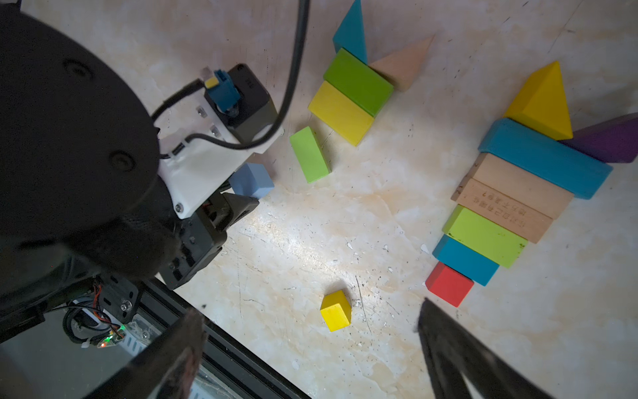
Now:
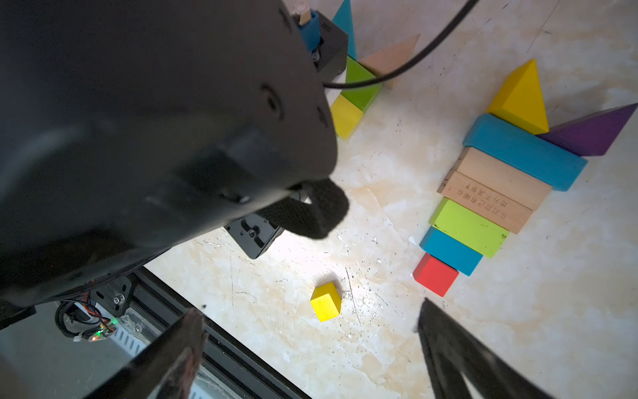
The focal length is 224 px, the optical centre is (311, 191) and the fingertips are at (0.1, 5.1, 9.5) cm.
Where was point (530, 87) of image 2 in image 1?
[553, 91]
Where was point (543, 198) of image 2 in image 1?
[565, 206]
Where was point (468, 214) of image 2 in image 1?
[484, 223]
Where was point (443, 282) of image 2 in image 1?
[457, 292]
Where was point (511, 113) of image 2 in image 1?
[531, 118]
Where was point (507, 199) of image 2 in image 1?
[526, 207]
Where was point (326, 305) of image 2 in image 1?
[336, 314]
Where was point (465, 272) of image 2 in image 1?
[480, 282]
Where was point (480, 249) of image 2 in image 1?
[497, 259]
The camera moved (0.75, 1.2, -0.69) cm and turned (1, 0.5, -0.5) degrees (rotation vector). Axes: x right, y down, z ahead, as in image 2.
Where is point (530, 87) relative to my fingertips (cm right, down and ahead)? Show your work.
Same point in image 1: (553, 91)
Lens distortion: small
Corrected for the turn = (553, 91) rotated by (-1, -0.5, 0.5) degrees = (548, 99)
Shift in x = 548 − 530 = 18 px
Pixels from centre = 548 − 311 = 237 px
Depth = (focal length × move right − pixels from centre × move ahead) / shift = (224 × 0.75 − 237 × (-0.69)) / 18 = (168 − (-163.53)) / 18 = 331.53 / 18 = 18.4 cm
Right of the camera ≈ 18.1 cm
Down from the camera ≈ -8.0 cm
Offset = (right, down, depth) − fingertips = (18.1, -8.0, 18.4) − (0.1, 5.1, 9.5) = (18.0, -13.1, 8.9) cm
Between the fingers? no
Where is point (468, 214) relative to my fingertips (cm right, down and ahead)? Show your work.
Same point in image 1: (484, 223)
Lens distortion: small
Corrected for the turn = (484, 223) rotated by (-1, -0.5, 0.5) degrees = (481, 228)
Shift in y = 228 − 214 = 14 px
Pixels from centre = 228 − 191 = 37 px
Depth = (focal length × move down − pixels from centre × move ahead) / shift = (224 × 1.2 − 37 × (-0.69)) / 14 = (268.8 − (-25.53)) / 14 = 294.33 / 14 = 21.0 cm
Right of the camera ≈ 14.8 cm
Down from the camera ≈ 2.0 cm
Offset = (right, down, depth) − fingertips = (14.8, 2.0, 21.0) − (0.1, 5.1, 9.5) = (14.7, -3.1, 11.5) cm
Between the fingers? no
